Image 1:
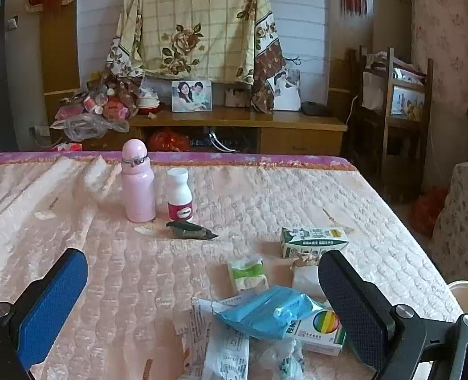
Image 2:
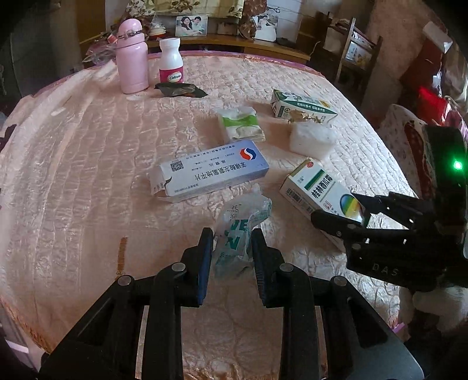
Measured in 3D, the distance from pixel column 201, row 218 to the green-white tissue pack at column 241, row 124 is 13.5 centimeters.
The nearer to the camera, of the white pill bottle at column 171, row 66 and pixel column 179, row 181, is pixel column 179, row 181.
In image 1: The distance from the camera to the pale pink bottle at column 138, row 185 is 50.3 centimeters.
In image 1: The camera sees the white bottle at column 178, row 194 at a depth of 52.2 centimeters.
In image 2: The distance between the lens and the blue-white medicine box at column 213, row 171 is 17.7 centimeters.
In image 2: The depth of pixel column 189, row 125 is 24.5 centimeters.
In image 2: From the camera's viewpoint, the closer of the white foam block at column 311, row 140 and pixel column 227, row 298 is pixel column 227, row 298.
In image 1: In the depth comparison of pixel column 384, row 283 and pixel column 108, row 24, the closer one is pixel column 384, row 283.
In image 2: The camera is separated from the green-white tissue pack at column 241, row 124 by 22.7 centimeters.
